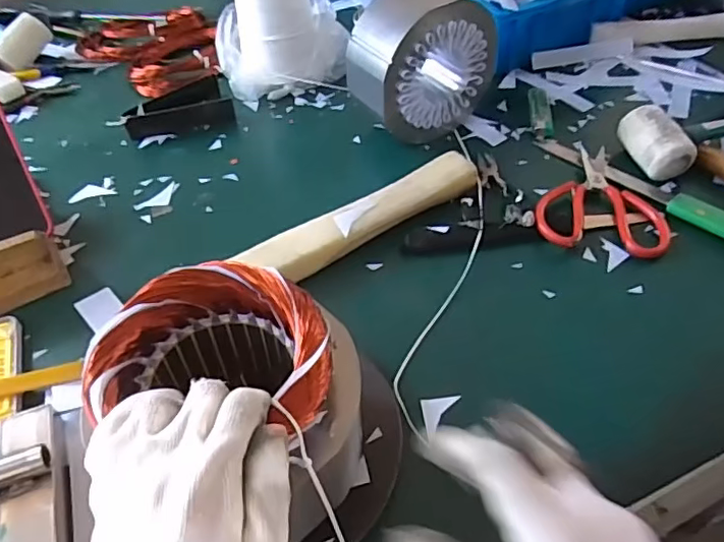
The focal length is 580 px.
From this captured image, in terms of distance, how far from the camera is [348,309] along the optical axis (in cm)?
50.2

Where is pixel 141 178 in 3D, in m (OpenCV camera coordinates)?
(-0.244, -0.102, 0.634)

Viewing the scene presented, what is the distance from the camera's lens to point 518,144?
63.8 cm

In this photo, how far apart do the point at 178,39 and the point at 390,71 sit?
1.342 feet

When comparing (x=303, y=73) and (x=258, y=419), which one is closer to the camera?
(x=258, y=419)

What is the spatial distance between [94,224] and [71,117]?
0.736ft

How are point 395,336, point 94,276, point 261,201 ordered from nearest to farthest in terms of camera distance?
point 395,336, point 94,276, point 261,201

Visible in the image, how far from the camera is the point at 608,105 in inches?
26.18

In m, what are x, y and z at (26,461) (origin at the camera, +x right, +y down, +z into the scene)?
(-0.218, 0.124, 0.369)

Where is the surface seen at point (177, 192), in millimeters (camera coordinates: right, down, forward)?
(-197, -84, 614)

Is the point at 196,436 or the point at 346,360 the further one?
the point at 346,360

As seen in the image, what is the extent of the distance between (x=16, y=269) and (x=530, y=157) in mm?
509

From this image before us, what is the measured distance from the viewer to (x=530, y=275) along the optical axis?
513mm

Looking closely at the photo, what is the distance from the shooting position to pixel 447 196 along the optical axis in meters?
0.560

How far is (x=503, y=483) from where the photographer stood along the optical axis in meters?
0.254

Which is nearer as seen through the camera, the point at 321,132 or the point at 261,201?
the point at 261,201

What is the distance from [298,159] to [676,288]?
38.9 centimetres

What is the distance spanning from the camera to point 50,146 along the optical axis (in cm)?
68.0

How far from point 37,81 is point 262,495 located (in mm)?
755

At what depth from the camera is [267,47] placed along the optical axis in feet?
2.299

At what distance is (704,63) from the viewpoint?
2.282 feet

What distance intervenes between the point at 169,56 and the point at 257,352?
0.577m

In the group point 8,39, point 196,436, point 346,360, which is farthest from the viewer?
point 8,39
